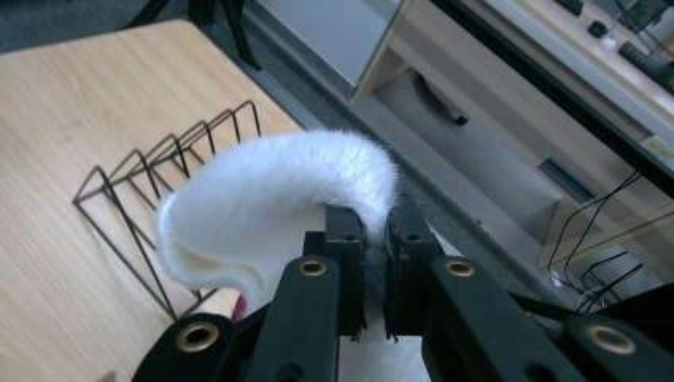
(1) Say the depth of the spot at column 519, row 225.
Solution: 158.9 cm
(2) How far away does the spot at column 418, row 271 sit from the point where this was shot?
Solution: 7.7 cm
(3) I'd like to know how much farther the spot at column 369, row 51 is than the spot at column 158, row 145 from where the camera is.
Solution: 94.4 cm
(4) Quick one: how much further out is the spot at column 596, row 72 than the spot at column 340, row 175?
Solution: 89.7 cm
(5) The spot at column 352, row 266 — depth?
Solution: 8.0 cm
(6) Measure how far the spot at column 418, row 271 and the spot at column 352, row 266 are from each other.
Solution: 1.5 cm
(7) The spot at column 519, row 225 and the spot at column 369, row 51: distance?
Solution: 103.1 cm
